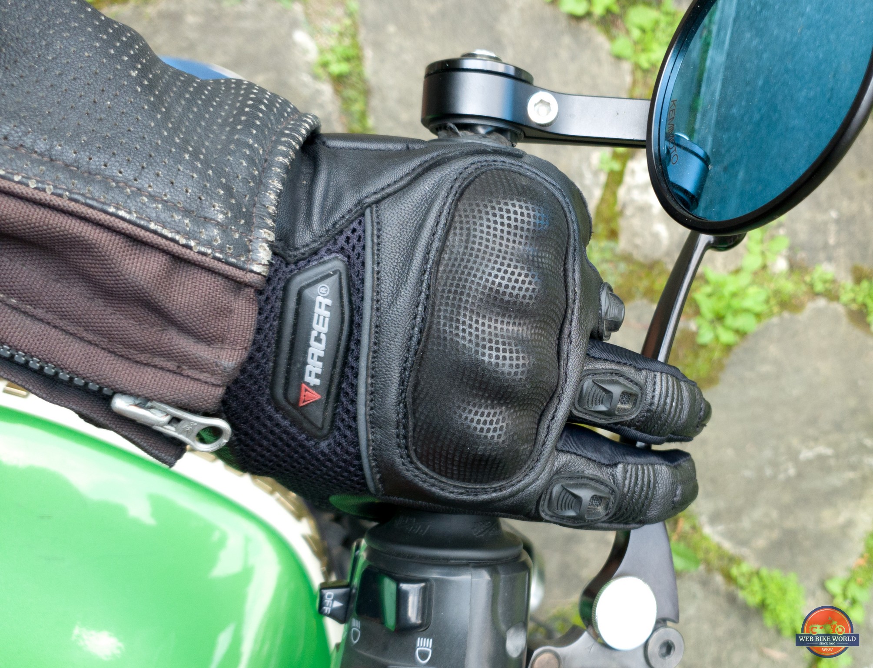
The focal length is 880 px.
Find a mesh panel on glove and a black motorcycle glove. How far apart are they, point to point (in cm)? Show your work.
Mesh panel on glove: at (492, 332), depth ~ 24.9 cm
Black motorcycle glove: at (453, 345), depth ~ 24.8 cm
Offset in the image plane ~ 1.1 cm
Depth offset = 24.9 - 24.8 = 0.1 cm
Straight-line distance = sqrt(offset in the image plane**2 + depth offset**2) = sqrt(1.1**2 + 0.1**2) = 1.1 cm
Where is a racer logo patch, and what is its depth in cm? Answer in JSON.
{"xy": [313, 345], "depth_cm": 24.9}
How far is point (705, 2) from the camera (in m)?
0.304
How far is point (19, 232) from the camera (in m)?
0.213
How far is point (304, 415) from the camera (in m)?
0.255
